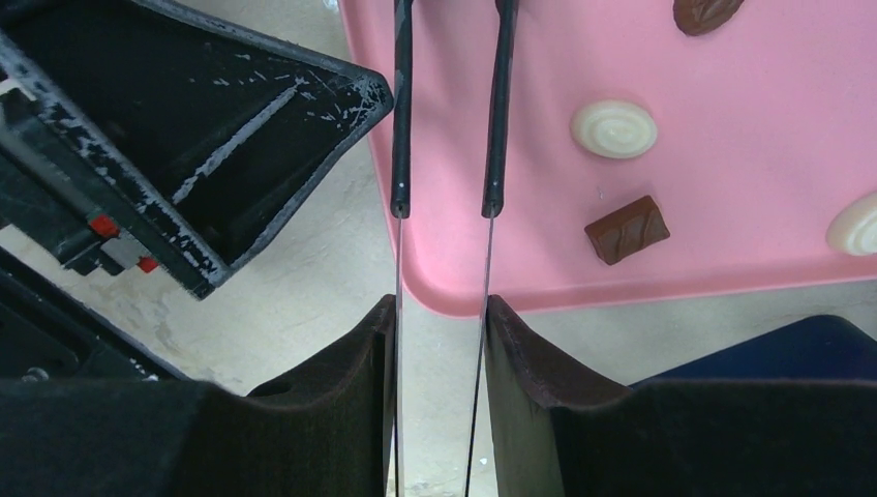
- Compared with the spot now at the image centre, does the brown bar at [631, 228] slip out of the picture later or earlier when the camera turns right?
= later
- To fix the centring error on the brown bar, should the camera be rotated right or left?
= right
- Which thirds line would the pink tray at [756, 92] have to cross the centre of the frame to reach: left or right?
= left
